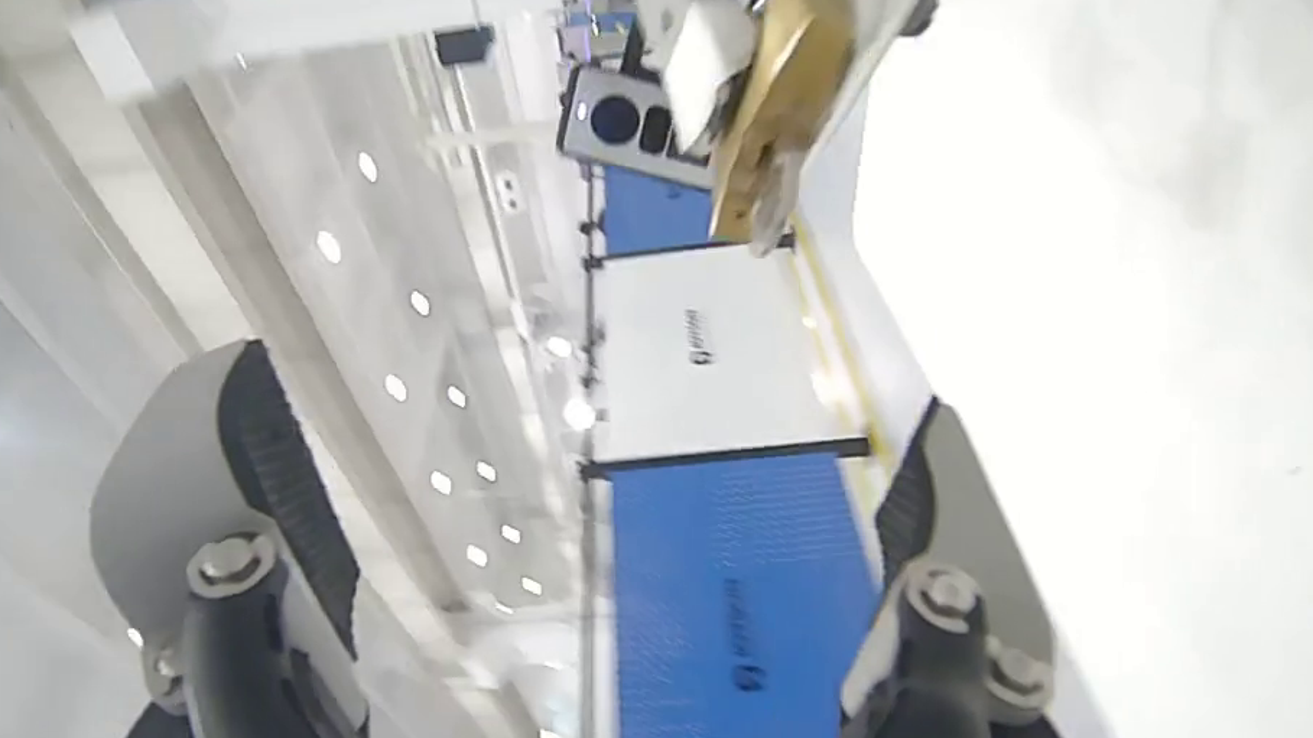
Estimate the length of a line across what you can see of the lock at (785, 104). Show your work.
True span ≈ 1.6 cm
Opposite edges: (742, 89), (828, 120)
Span in the image = √((828 − 742)² + (120 − 89)²) = 91 px
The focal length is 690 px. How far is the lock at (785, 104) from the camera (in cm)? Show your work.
Distance from the camera = focal length × true span ÷ span in the image = 690 × 1.6 ÷ 91 = 12.1 cm
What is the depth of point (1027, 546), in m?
0.447
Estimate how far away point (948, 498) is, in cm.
10.8
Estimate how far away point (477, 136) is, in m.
5.271
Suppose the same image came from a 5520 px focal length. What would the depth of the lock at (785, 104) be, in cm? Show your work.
Distance from the camera = focal length × true span ÷ span in the image = 5520 × 1.6 ÷ 91 = 97.1 cm
